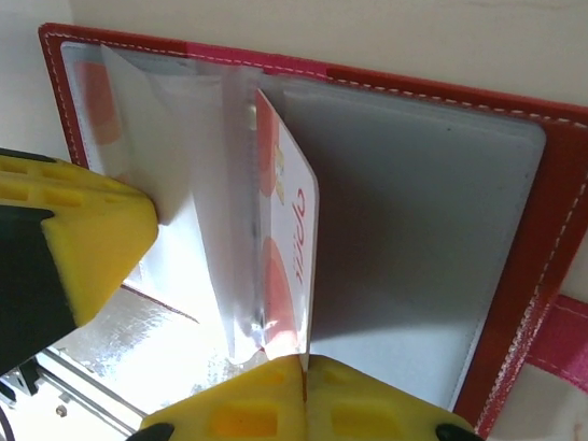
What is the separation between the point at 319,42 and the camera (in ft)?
0.314

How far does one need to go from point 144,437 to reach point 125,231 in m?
0.079

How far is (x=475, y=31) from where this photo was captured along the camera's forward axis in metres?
0.079

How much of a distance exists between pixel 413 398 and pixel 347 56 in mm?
71

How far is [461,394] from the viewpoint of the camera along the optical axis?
0.378ft

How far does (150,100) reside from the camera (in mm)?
125

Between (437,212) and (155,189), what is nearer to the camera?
(437,212)

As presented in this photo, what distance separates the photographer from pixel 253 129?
0.111 metres

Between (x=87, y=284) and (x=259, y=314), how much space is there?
53 millimetres

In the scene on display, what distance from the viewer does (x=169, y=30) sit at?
0.116 metres

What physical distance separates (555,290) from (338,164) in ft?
0.185

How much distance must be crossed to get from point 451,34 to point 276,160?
4.7cm

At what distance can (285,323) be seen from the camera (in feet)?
0.398

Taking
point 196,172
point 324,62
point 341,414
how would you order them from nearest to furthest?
point 341,414 < point 324,62 < point 196,172

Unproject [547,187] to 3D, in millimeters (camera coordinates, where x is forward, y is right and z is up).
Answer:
(83, 50, 7)

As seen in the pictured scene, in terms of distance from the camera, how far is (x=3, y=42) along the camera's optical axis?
0.159 m

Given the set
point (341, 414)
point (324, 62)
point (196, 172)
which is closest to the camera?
point (341, 414)

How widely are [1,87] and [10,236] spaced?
0.105 metres

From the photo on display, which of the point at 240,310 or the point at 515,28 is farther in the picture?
the point at 240,310

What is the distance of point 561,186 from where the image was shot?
0.267ft

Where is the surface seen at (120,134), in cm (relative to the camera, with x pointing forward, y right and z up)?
(13.8, -5.7, 2.8)

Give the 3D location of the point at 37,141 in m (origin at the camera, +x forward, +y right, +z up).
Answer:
(0.176, -0.106, 0.033)

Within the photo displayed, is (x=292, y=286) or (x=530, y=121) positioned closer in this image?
(x=530, y=121)
